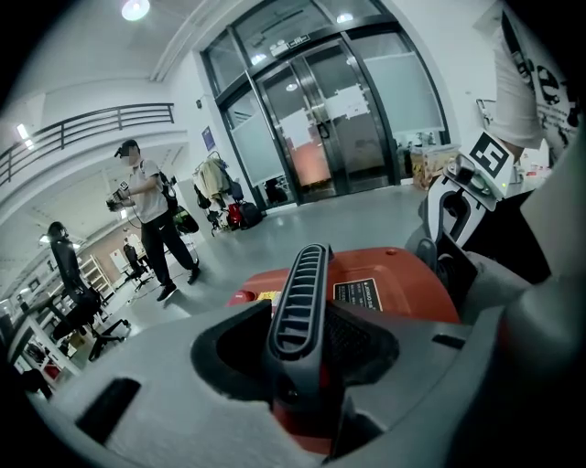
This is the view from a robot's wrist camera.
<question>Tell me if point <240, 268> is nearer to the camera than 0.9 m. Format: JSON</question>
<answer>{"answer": false}</answer>
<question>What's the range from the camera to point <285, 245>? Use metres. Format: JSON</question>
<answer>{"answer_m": 1.32}</answer>
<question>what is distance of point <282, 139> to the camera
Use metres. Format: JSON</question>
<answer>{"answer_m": 2.15}</answer>
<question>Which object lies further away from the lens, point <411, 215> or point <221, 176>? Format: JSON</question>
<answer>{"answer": "point <221, 176>"}</answer>
